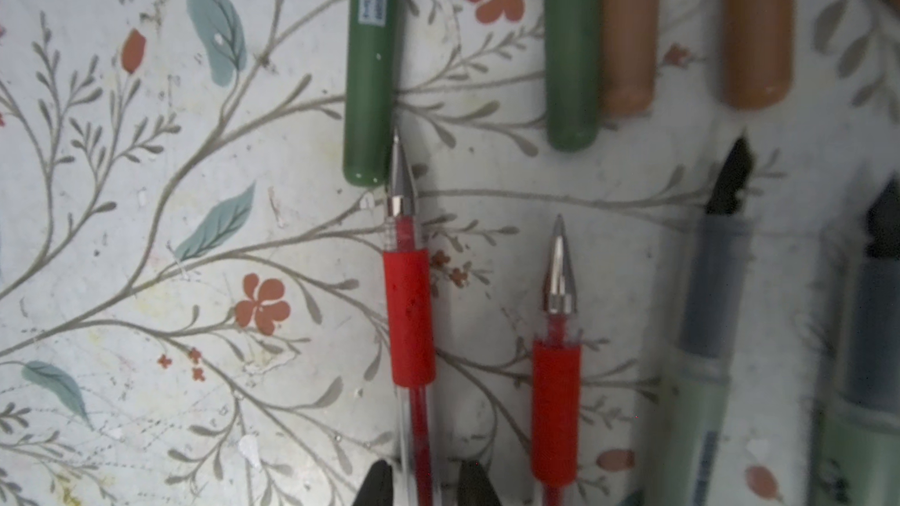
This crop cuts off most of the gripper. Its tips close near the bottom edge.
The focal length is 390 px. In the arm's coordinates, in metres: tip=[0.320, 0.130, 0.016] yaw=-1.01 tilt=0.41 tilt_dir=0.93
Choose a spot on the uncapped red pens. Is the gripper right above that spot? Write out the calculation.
Uncapped red pens: at (409, 314)
Spot straight below the gripper: (434, 482)
Gap right in the picture ~ -0.005 m
Gap up in the picture ~ 0.041 m
Picture right, in the arm's axes = (cos(yaw), sin(yaw)) = (cos(-1.01), sin(-1.01)) = (0.532, -0.847)
Picture up, in the arm's axes = (-sin(yaw), cos(yaw)) = (0.847, 0.532)
Move = gap right * picture right + gap up * picture up = -0.005 * (0.532, -0.847) + 0.041 * (0.847, 0.532) = (0.032, 0.026) m
Target = tip + move = (0.320, 0.130) + (0.032, 0.026) = (0.352, 0.156) m
Length of the move = sqrt(0.032**2 + 0.026**2) = 0.041 m
Lined up (within 0.02 m)? 0.041 >= 0.02, so no
